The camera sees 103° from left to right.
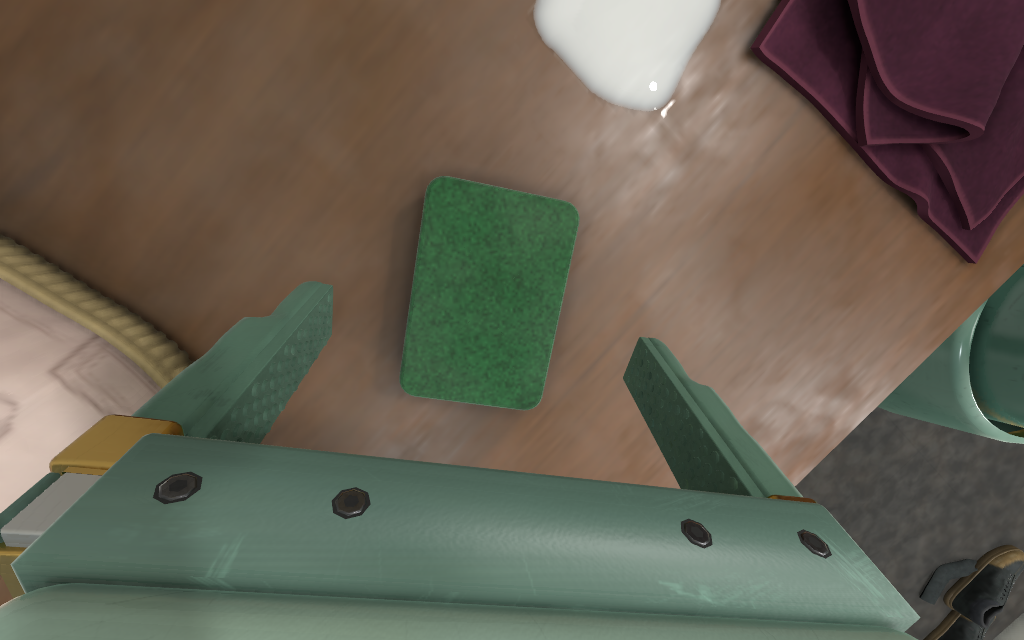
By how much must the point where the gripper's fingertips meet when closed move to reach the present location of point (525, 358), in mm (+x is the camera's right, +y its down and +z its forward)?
(14, 12, 31)

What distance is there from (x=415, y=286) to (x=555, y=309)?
2.38 inches

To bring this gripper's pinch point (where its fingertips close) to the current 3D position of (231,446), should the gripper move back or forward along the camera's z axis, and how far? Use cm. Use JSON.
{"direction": "back", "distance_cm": 9.4}

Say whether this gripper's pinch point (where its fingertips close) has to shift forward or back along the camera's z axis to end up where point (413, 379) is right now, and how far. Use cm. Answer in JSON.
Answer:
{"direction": "forward", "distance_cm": 2.7}

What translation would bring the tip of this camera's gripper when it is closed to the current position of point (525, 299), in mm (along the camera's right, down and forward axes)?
(14, -14, 25)

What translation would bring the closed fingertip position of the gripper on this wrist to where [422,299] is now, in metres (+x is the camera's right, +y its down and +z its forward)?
(-0.029, -0.014, 0.020)

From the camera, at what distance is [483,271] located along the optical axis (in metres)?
0.17

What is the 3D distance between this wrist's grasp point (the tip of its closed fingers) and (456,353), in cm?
3.3

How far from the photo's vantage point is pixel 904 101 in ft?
0.62

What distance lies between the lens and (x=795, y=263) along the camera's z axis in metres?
0.22

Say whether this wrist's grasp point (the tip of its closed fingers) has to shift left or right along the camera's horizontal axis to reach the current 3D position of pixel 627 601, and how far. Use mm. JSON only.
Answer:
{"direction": "right", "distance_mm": 22}

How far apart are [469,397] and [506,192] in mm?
90

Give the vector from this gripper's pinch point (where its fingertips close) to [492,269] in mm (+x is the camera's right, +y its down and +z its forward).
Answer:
(0, -27, 21)

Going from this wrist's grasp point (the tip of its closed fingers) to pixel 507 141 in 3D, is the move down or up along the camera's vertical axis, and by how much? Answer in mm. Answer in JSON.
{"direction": "up", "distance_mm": 89}

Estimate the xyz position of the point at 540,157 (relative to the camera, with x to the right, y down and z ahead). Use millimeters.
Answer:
(14, -78, 197)

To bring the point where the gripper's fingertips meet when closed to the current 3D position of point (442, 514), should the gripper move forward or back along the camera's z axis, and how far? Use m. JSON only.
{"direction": "back", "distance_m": 0.097}

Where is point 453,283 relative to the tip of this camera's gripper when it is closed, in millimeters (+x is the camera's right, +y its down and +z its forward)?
(-16, -21, 20)

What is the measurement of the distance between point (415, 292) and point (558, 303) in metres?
0.06

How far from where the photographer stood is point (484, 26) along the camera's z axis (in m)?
0.18

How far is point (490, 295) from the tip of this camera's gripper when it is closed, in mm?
28
